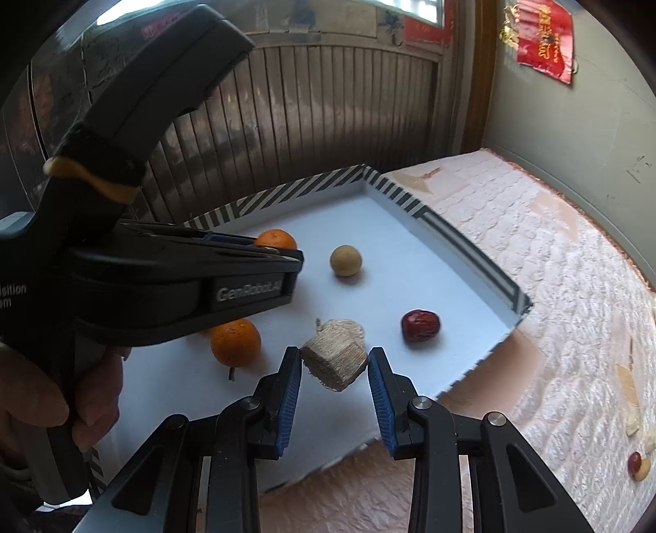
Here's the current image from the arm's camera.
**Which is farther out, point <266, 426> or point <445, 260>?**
point <445, 260>

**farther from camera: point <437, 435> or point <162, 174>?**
point <162, 174>

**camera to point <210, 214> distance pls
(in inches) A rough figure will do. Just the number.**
8

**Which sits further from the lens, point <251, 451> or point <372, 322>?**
point <372, 322>

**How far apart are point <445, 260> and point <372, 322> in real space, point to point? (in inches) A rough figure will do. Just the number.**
4

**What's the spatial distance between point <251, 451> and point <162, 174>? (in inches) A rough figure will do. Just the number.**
13

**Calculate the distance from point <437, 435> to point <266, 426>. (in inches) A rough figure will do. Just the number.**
2

